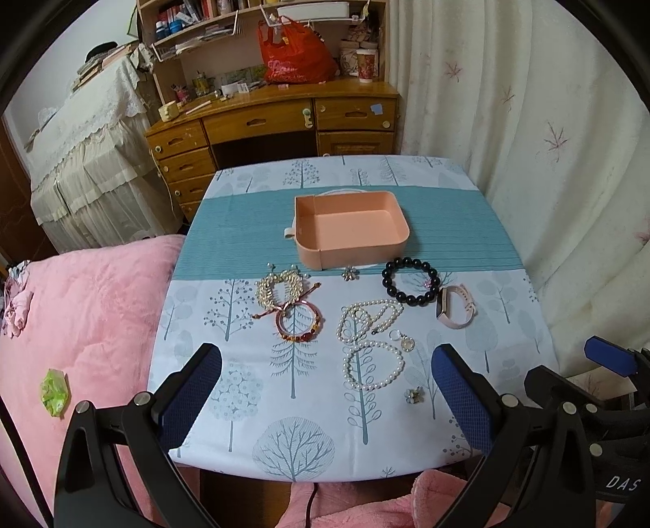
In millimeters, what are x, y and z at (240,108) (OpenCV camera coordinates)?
(-338, -682, 814)

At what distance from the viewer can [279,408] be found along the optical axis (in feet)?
0.902

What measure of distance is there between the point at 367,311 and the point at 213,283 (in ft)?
0.823

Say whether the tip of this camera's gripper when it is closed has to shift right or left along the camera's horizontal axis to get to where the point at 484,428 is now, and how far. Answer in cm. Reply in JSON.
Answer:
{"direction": "right", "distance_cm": 5.4}

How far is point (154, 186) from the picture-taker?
1.070m

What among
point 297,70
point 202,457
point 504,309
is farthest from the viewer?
point 297,70

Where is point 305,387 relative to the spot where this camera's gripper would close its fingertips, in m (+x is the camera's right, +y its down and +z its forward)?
(-0.022, 0.104, 0.159)

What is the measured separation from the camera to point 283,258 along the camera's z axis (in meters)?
0.406

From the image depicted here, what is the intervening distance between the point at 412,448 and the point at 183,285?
0.429 meters

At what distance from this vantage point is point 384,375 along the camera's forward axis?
290 mm

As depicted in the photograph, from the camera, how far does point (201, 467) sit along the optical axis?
8.88 inches

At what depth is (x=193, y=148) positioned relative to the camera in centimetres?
94.1

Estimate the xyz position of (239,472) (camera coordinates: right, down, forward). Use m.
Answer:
(-0.104, 0.244, 0.225)

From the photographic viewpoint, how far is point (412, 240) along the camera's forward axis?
40.9 centimetres

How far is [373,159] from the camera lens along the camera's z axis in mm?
564

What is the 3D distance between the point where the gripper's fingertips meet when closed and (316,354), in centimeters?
19.4

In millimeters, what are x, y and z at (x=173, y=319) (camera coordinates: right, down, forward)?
(-245, 72, 352)

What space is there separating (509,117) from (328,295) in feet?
1.688

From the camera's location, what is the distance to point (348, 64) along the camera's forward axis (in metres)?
0.925

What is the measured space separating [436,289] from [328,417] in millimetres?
232

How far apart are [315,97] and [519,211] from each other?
822mm

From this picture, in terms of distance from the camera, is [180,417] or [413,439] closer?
[180,417]

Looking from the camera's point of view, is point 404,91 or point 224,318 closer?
point 224,318

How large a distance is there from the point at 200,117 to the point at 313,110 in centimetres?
48.7

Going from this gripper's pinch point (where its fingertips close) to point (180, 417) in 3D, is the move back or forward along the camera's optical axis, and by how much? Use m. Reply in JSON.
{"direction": "back", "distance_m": 0.062}

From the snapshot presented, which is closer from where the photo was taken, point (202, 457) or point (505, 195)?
point (202, 457)

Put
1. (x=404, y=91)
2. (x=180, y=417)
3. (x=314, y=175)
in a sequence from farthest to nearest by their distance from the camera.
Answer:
(x=404, y=91) → (x=314, y=175) → (x=180, y=417)
